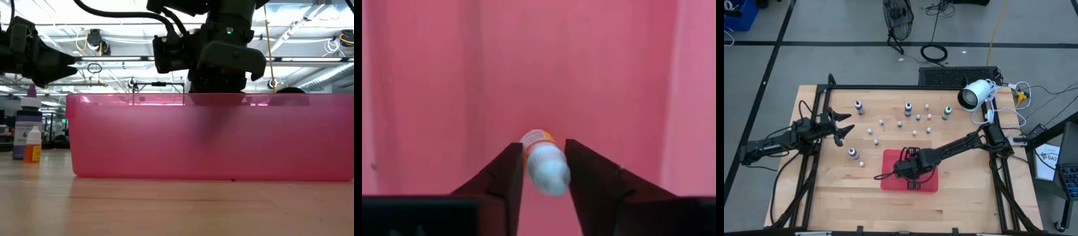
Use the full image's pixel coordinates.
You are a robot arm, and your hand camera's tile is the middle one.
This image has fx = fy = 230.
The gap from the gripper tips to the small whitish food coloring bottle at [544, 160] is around 0.8 inches.
